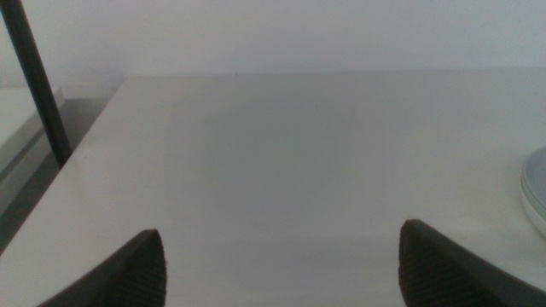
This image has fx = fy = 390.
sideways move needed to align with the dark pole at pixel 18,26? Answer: 241 mm left
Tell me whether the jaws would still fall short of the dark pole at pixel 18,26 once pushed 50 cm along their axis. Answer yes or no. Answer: no
